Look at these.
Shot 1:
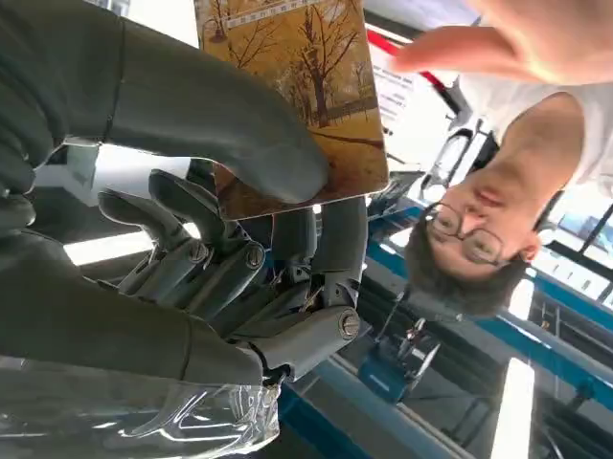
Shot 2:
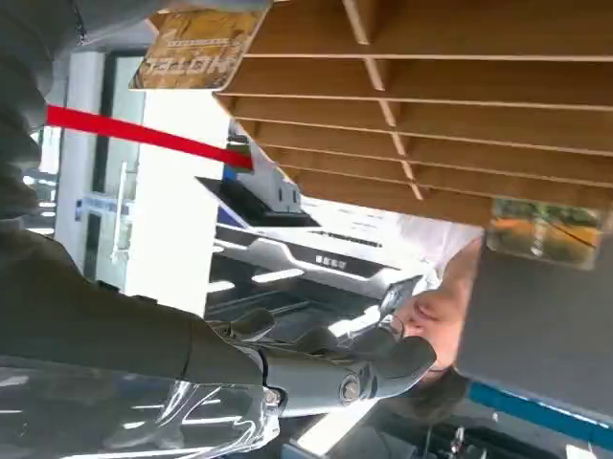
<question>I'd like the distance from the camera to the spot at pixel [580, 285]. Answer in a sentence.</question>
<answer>I'd estimate 0.27 m.</answer>
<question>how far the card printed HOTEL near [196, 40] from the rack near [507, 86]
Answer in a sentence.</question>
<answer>I'd say 0.12 m.</answer>
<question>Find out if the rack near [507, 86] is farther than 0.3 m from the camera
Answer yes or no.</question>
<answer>No</answer>
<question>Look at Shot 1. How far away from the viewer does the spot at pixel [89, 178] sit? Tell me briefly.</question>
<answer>3.14 m or so.</answer>
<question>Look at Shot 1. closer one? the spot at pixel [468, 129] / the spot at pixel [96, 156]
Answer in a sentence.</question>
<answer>The closer one is the spot at pixel [468, 129].</answer>
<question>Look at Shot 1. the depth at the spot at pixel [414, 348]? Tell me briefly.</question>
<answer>2.02 m.</answer>
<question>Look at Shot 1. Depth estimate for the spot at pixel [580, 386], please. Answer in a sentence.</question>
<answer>It's roughly 3.76 m from the lens.</answer>
